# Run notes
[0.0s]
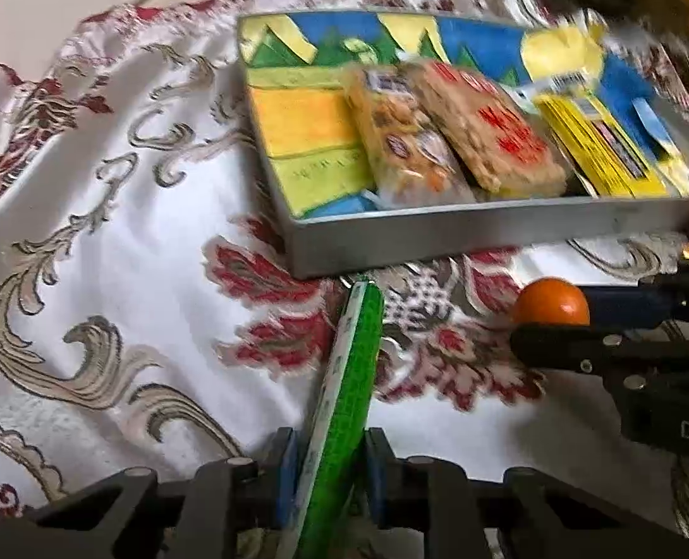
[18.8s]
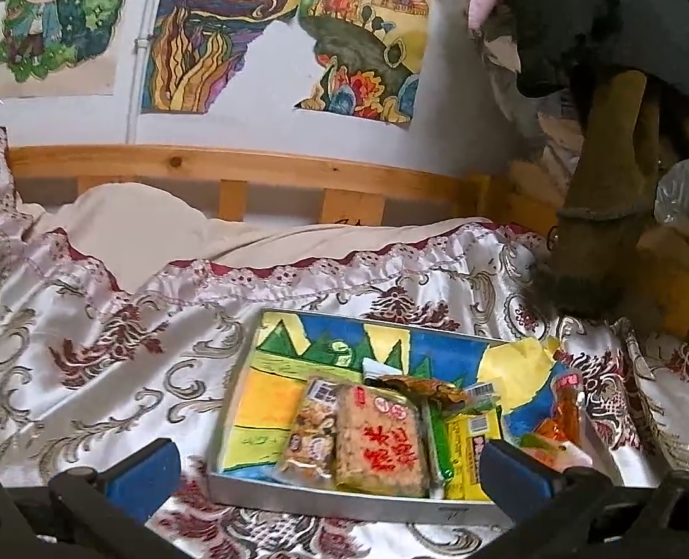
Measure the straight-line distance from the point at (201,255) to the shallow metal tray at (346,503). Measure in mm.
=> 489 millimetres
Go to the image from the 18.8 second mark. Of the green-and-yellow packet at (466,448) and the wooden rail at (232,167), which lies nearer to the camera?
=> the green-and-yellow packet
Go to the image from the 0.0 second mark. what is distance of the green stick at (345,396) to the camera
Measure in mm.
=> 146 millimetres
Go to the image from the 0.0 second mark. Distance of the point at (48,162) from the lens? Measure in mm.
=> 227 millimetres
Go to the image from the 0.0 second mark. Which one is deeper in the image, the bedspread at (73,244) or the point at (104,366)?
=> the bedspread at (73,244)
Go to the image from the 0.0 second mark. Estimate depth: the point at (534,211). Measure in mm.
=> 214 millimetres
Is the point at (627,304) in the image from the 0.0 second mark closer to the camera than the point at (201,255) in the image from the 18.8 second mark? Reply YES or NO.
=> YES
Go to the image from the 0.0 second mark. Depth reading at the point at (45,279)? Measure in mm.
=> 187 millimetres
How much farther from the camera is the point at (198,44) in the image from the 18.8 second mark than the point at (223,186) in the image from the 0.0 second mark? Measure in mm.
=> 520 millimetres
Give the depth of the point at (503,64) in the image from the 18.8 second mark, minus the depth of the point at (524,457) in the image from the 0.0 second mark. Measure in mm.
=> 604 millimetres
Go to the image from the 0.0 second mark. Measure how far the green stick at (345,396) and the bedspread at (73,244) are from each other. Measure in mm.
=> 158 millimetres
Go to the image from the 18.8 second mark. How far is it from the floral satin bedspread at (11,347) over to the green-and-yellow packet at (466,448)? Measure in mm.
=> 446 millimetres
